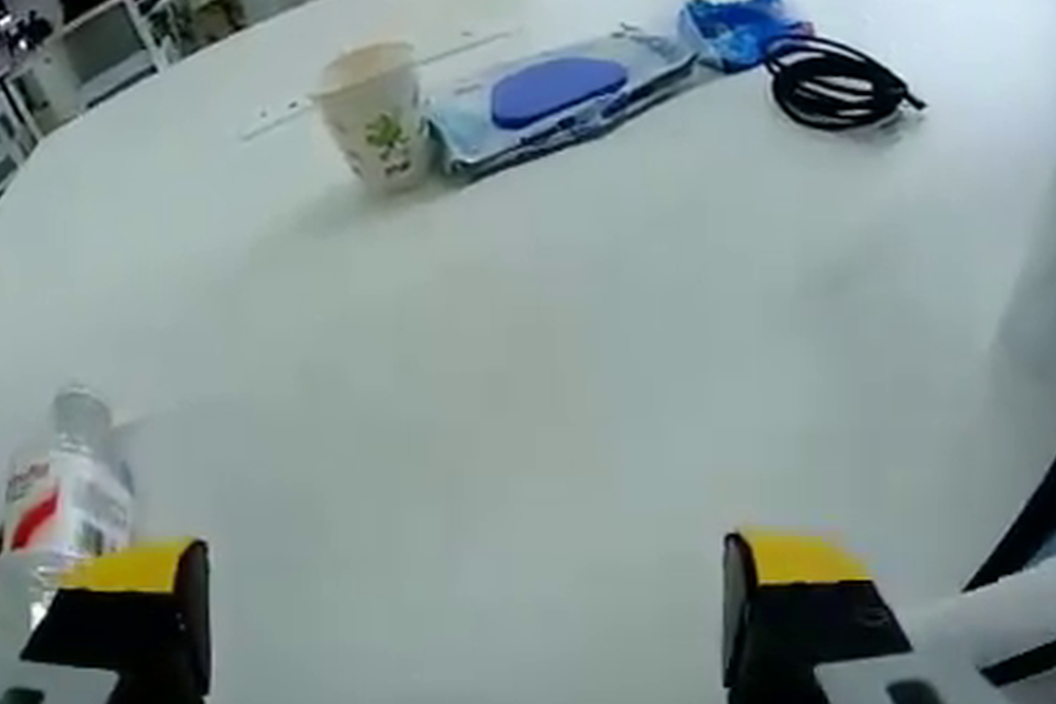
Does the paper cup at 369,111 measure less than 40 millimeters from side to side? No.
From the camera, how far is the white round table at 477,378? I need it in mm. Close to 241 millimeters.
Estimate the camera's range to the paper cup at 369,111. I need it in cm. Around 32.6 centimeters.
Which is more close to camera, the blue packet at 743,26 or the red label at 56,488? The red label.
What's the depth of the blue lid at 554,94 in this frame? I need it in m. Estimated at 0.389 meters.
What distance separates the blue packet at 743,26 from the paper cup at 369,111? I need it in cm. Roughly 34.0 centimeters.
